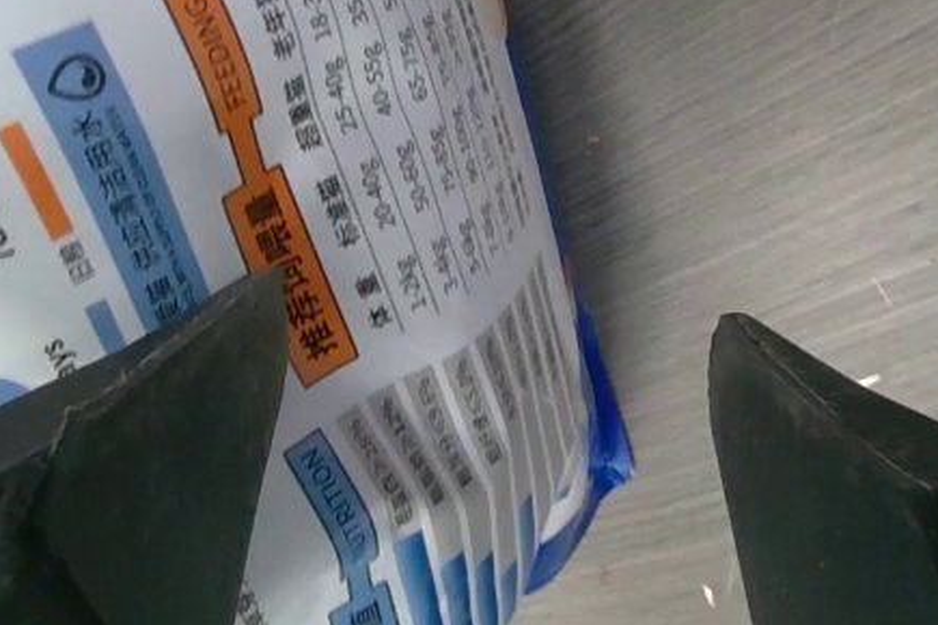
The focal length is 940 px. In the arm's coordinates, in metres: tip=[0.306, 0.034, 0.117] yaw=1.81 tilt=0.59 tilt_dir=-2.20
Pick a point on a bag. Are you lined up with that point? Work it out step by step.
Bag: at (48, 22)
Where the gripper would land: (658, 118)
Offset right in the image: about -0.053 m
Offset up in the image: about 0.049 m
Image right, in the arm's axes = (cos(yaw), sin(yaw)) = (cos(1.81), sin(1.81)) = (-0.237, 0.972)
Image up, in the arm's axes = (-sin(yaw), cos(yaw)) = (-0.972, -0.237)
Move = offset right * image right + offset up * image up = -0.053 * (-0.237, 0.972) + 0.049 * (-0.972, -0.237) = (-0.035, -0.063) m
Goal = tip + move = (0.306, 0.034) + (-0.035, -0.063) = (0.271, -0.029) m
Distance to move = sqrt((-0.035)^2 + (-0.063)^2) = 0.072 m
Lined up (within 0.02 m)? 0.072 >= 0.02, so no
